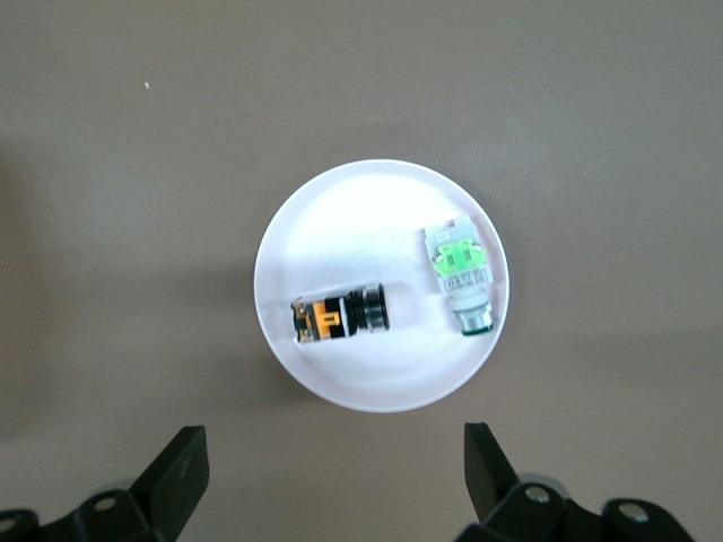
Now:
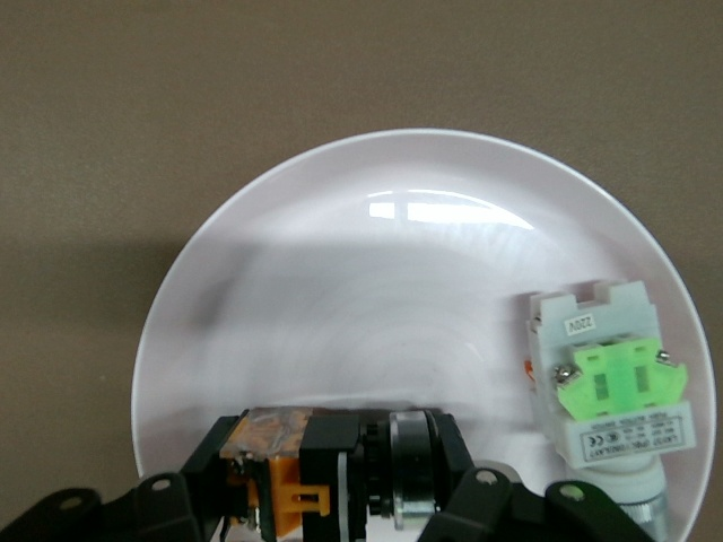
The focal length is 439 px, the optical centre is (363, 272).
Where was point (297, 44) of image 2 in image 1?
[308, 126]
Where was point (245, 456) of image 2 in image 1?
[303, 305]
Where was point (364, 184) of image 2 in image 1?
[345, 186]
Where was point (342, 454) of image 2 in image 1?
[341, 298]
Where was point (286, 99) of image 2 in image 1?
[306, 151]
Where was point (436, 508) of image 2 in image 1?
[384, 320]
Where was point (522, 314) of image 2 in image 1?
[425, 237]
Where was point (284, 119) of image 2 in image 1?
[306, 160]
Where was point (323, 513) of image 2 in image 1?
[337, 324]
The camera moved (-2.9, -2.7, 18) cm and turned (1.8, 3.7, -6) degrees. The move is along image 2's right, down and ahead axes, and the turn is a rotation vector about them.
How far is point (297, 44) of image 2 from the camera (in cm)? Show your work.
In image 1: (308, 126)
Lens distortion: small
Corrected for the turn = (308, 126) rotated by (-1.8, -3.7, 6) degrees = (295, 133)
Parallax in y = 133 - 44 = 89 px
Pixels from centre = 133 - 272 = -139 px
Depth = (focal length * move down - pixels from centre * move ahead) / parallax = (439 * (-2.7) - (-139) * 18) / 89 = (-1185.3 - (-2502)) / 89 = 1316.7 / 89 = 14.8 cm
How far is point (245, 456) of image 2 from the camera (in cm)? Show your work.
In image 1: (303, 305)
Lens distortion: small
Corrected for the turn = (303, 305) rotated by (-1.8, -3.7, 6) degrees = (270, 311)
Parallax in y = 311 - 456 = -145 px
Pixels from centre = 311 - 272 = 39 px
Depth = (focal length * move down - pixels from centre * move ahead) / parallax = (439 * (-2.7) - 39 * 18) / (-145) = (-1185.3 - 702) / (-145) = -1887.3 / (-145) = 13.0 cm
